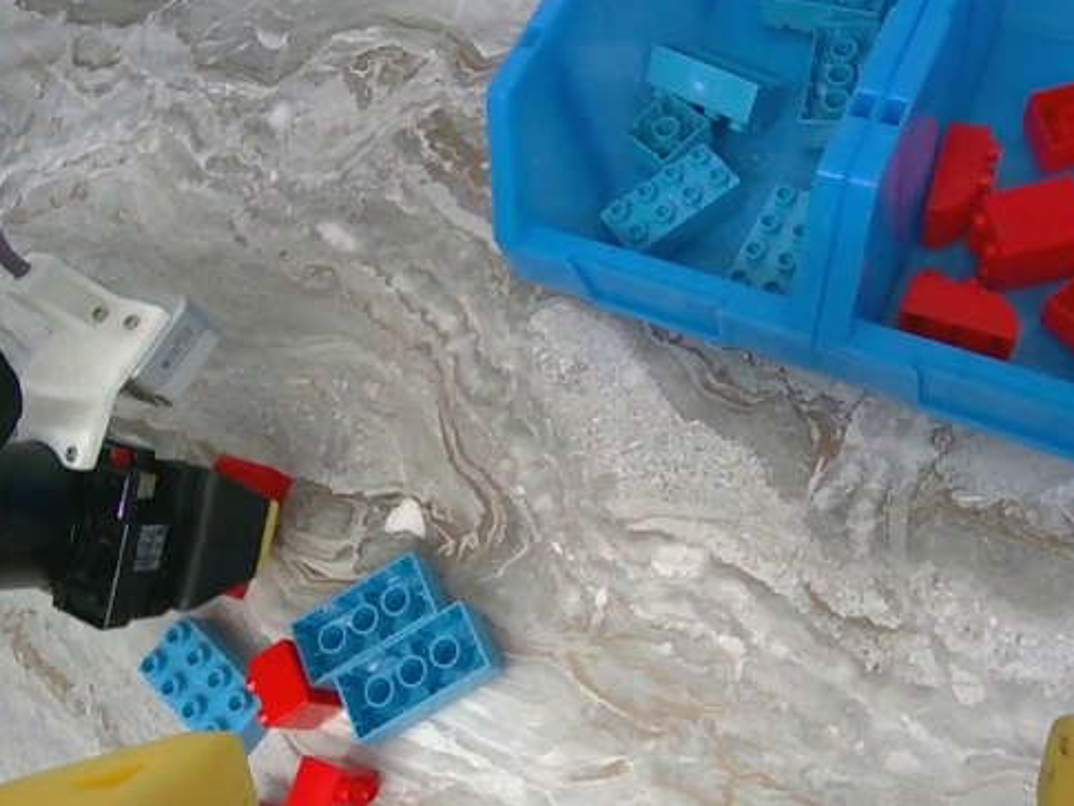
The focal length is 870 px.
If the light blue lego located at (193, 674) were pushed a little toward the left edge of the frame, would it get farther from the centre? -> yes
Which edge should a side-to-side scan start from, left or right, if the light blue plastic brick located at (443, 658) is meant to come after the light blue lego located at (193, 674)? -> left
